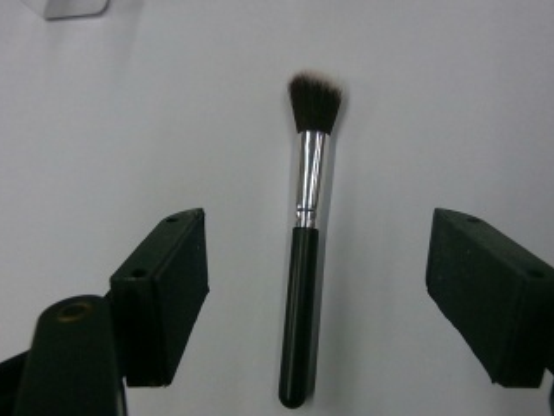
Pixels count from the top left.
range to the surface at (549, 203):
0.149 m
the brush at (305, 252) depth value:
0.167 m
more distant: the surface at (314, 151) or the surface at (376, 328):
The surface at (314, 151)
